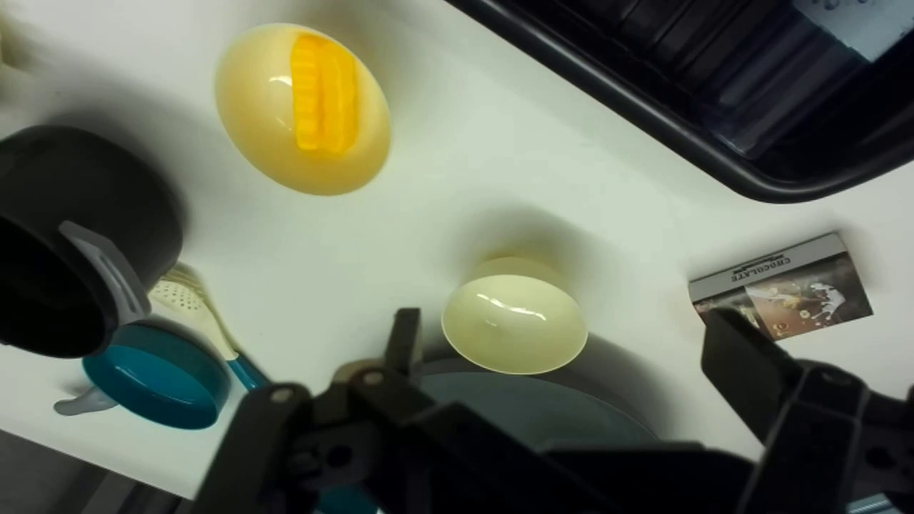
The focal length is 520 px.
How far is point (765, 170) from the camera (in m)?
0.216
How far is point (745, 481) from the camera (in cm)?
8.1
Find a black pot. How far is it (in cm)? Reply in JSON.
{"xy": [108, 193], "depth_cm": 28.0}
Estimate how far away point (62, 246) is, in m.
0.250
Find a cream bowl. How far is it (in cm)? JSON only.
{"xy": [250, 121], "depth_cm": 25.2}
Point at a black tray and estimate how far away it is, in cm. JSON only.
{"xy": [628, 103], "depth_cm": 20.9}
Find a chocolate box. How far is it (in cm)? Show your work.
Location: (800, 285)
Edge pixels: (765, 255), (792, 336)
Size in the image = √((792 − 765)² + (336 − 255)²) = 85 px
Actual size ≈ 4.3 cm
Distance from the camera = focal length × actual size / size in the image = 520 × 4.3 / 85 = 26.3 cm
